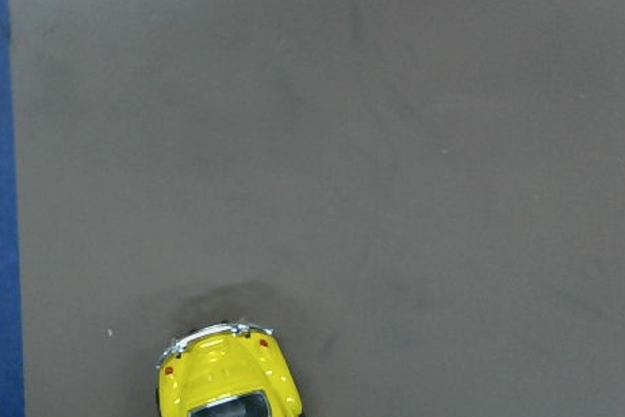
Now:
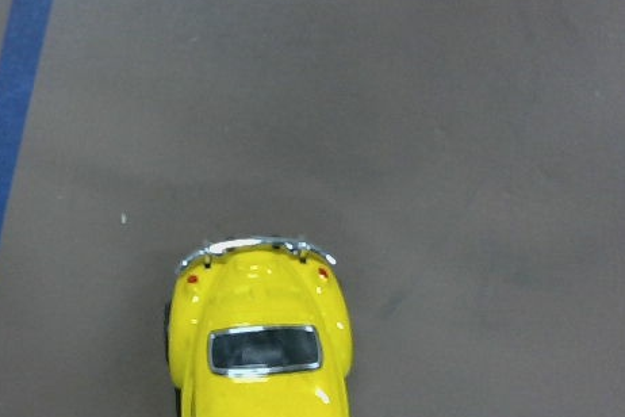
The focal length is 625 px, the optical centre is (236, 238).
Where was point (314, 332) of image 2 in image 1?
[262, 394]
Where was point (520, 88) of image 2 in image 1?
[382, 163]
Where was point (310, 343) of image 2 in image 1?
[261, 403]
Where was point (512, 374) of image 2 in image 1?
[434, 375]
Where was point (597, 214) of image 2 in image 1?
[468, 241]
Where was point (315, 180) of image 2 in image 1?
[245, 269]
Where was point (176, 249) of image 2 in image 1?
[155, 347]
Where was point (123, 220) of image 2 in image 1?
[110, 334]
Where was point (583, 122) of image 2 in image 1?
[438, 175]
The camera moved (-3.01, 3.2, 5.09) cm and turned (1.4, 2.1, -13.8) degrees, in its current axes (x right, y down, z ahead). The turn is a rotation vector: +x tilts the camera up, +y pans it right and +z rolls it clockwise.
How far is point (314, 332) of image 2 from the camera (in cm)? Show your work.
Same point in image 1: (262, 394)
Lens distortion: small
Corrected for the turn = (262, 394) rotated by (-1.4, -2.1, 13.8) degrees = (199, 409)
Disparity in x = 199 - 314 = -115 px
Pixels from centre = 199 - 236 = -37 px
Depth = (focal length * move right - pixels from centre * move ahead) / disparity = (625 * (-3.01) - (-37) * 5.09) / (-115) = (-1881.25 - (-188.33)) / (-115) = -1692.92 / (-115) = 14.7 cm
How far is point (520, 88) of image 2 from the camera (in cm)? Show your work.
Same point in image 1: (382, 163)
Lens distortion: small
Corrected for the turn = (382, 163) rotated by (-1.4, -2.1, 13.8) degrees = (370, 213)
Disparity in x = 370 - 520 = -150 px
Pixels from centre = 370 - 236 = 134 px
Depth = (focal length * move right - pixels from centre * move ahead) / disparity = (625 * (-3.01) - 134 * 5.09) / (-150) = (-1881.25 - 682.06) / (-150) = -2563.31 / (-150) = 17.1 cm
